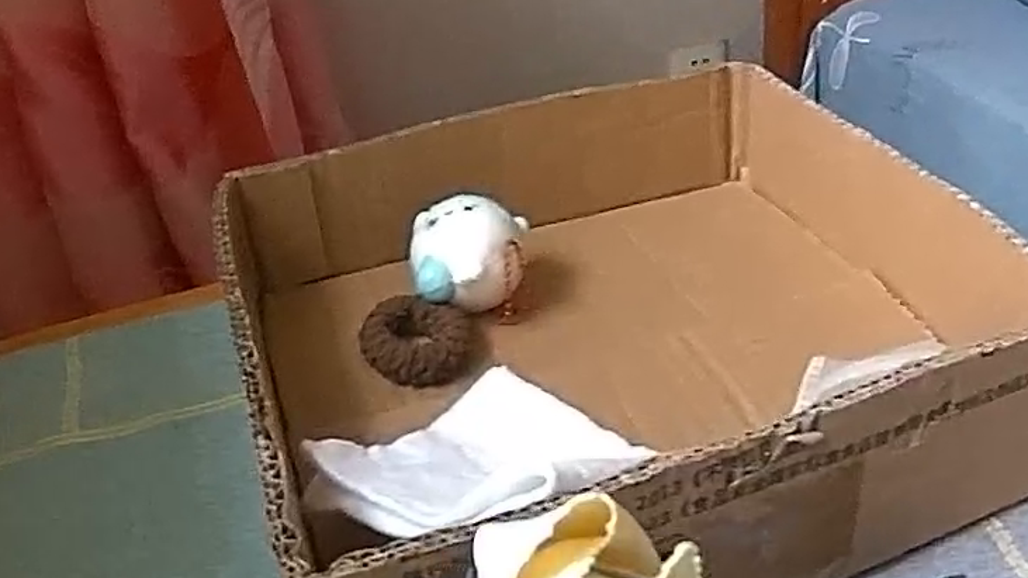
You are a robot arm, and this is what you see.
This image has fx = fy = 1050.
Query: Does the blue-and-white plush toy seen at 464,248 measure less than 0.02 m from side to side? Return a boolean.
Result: False
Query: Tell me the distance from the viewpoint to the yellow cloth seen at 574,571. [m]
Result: Approximately 0.121 m
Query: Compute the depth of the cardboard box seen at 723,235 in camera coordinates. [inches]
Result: Approximately 18.5 in
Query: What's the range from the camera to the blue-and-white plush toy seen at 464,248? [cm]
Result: Approximately 40.1 cm
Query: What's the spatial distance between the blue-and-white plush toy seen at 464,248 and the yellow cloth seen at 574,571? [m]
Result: Approximately 0.288 m
